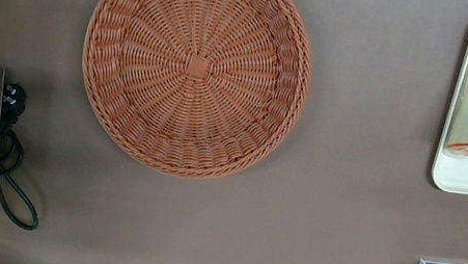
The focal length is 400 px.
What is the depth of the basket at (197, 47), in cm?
51.7
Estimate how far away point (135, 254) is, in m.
0.650
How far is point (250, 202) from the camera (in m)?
0.623
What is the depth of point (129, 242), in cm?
64.6
